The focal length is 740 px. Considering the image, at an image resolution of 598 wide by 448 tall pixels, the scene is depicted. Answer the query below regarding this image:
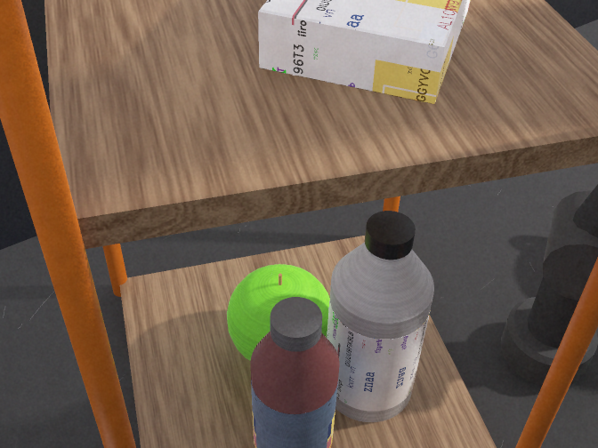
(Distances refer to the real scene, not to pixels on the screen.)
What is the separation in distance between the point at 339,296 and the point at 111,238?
233mm

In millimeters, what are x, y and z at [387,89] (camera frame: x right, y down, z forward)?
(37, -56, 308)

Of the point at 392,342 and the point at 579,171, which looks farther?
the point at 579,171

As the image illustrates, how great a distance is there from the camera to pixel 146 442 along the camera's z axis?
526 millimetres

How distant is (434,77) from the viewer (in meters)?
0.297

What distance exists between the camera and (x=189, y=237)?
2.281ft

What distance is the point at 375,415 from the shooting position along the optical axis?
0.534 metres

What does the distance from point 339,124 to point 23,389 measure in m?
0.396

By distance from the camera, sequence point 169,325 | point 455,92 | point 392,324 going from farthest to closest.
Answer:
point 169,325 → point 392,324 → point 455,92

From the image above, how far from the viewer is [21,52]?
20.2 cm

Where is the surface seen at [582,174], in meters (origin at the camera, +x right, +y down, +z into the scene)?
(0.299, -0.052, 0.775)

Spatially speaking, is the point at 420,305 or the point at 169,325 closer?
the point at 420,305

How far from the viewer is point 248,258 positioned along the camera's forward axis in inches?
25.89

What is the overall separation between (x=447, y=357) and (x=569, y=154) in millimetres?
318

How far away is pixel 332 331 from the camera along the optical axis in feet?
1.644

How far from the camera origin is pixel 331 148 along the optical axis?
0.283m

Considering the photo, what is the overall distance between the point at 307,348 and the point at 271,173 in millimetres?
177
